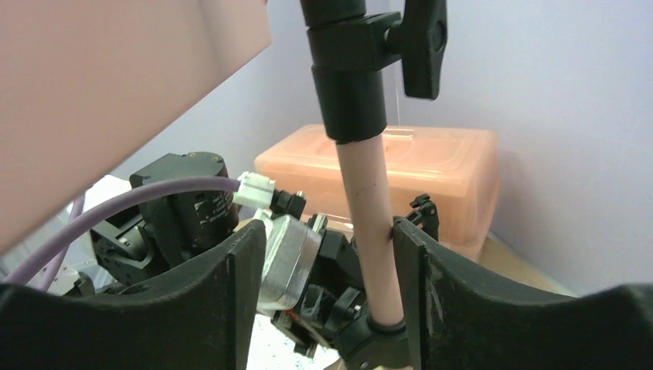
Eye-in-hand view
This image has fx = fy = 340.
### Where along the depth axis is the black clamp collar at x=346, y=77, counting from the camera? (Unit: millimetres)
about 134 millimetres

### Distance, the pole at x=370, y=200 to the surface at x=426, y=259? (Unit: millimetres)
about 57 millimetres

### What's the z-distance of the pole at x=370, y=200 from the camera? (Unit: millimetres)
about 153 millimetres

### Which is the more faraway one, the surface at x=242, y=186 or the surface at x=224, y=154?
the surface at x=224, y=154

